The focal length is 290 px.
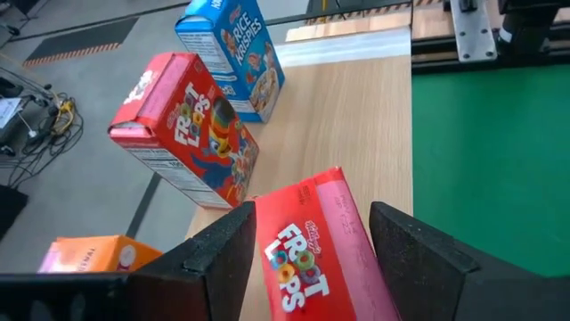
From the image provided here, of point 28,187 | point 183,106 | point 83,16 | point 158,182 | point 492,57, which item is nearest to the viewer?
point 183,106

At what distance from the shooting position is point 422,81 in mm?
462

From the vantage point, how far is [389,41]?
32.4 centimetres

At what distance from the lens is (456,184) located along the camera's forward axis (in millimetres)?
364

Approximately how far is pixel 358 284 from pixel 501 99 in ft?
1.45

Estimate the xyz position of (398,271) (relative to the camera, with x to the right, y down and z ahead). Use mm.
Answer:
(33, 32, 85)

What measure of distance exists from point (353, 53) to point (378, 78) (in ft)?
0.17

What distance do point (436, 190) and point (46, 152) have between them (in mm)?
2708

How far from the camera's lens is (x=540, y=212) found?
0.32 metres

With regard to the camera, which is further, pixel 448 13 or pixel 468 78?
pixel 448 13

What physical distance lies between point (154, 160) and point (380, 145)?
0.19m

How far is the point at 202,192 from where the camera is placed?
0.775 ft

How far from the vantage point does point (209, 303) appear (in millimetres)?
62

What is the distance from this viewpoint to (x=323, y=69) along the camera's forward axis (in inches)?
13.07

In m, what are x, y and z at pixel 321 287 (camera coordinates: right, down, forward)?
(0.011, 0.041, 0.096)

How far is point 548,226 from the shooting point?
1.027 ft

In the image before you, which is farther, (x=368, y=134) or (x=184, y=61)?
(x=368, y=134)

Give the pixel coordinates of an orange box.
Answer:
(85, 254)
